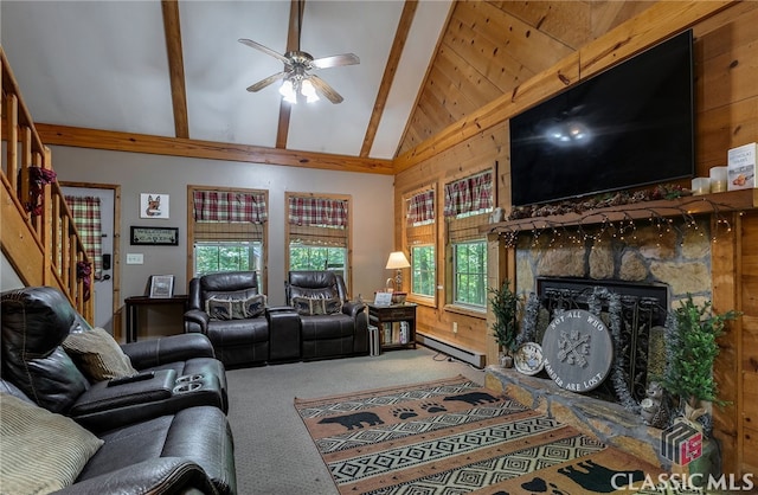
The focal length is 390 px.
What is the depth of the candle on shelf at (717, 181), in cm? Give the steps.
Opposite edges: (718, 166), (718, 192)
True span across the view ≈ 14.9 cm
Span in pixels = 192 - 166 = 26 px
Depth = focal length * true span / span in pixels = 390 * 14.9 / 26 = 223.5 cm
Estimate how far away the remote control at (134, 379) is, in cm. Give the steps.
Opposite edges: (107, 383), (155, 374)
True span across the view ≈ 25.8 cm
Span in pixels = sqrt((155 - 107)^2 + (383 - 374)^2) = 49 px
Depth = focal length * true span / span in pixels = 390 * 25.8 / 49 = 205.3 cm
